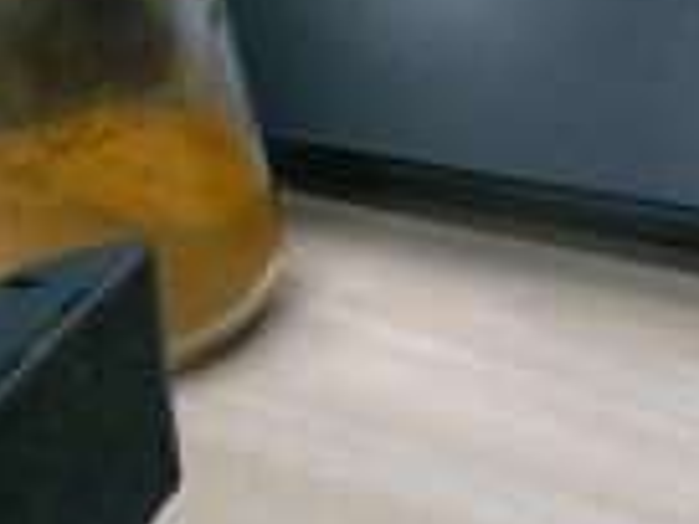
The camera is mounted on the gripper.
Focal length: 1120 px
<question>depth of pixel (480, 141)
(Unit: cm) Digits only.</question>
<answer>38.9</answer>
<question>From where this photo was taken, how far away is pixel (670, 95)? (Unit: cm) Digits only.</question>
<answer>40.6</answer>
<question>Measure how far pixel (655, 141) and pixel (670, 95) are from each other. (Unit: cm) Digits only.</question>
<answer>4.2</answer>
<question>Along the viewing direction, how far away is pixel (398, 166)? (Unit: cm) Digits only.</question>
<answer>36.2</answer>
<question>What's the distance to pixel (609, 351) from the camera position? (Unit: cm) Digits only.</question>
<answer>28.9</answer>
